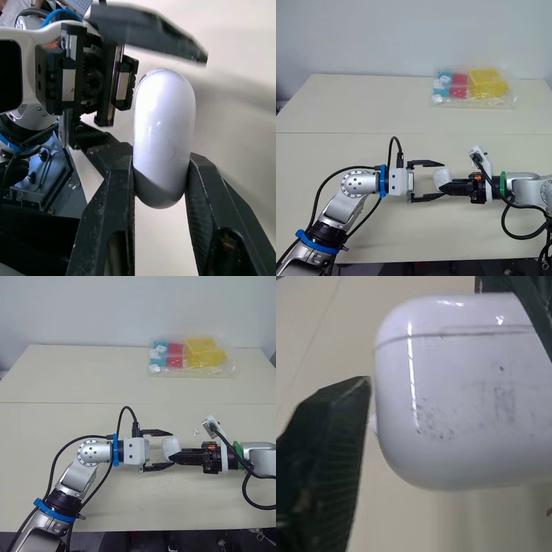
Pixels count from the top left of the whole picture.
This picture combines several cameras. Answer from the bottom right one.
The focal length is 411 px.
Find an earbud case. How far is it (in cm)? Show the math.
Location: (486, 390)
Edges: (484, 295), (497, 485)
Size in pixels = √((497 - 484)² + (485 - 295)²) = 190 px
Physical size ≈ 4.1 cm
Depth = focal length × physical size / size in pixels = 411 × 4.1 / 190 = 8.9 cm
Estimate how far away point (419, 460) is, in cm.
8.2
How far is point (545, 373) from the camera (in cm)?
8.6
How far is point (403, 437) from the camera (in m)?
0.08
